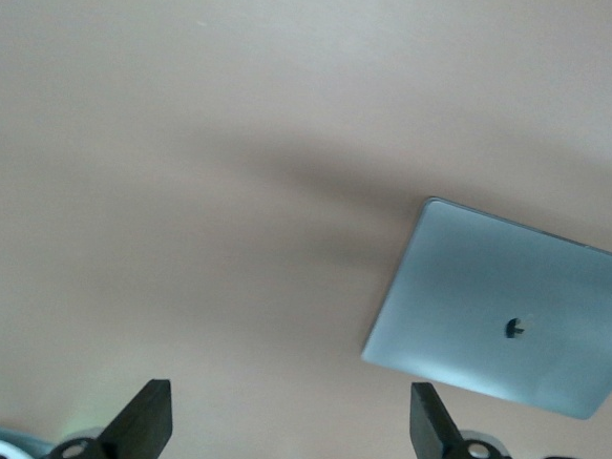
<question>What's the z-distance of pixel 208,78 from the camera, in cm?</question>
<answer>38.0 cm</answer>
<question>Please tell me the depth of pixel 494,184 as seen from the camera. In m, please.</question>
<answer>0.398 m</answer>
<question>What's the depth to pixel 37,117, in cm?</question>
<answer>40.3 cm</answer>
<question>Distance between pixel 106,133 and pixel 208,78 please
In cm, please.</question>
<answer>11.8 cm</answer>
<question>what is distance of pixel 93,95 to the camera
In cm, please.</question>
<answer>39.2 cm</answer>
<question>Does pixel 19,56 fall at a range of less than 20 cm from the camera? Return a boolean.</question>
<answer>false</answer>
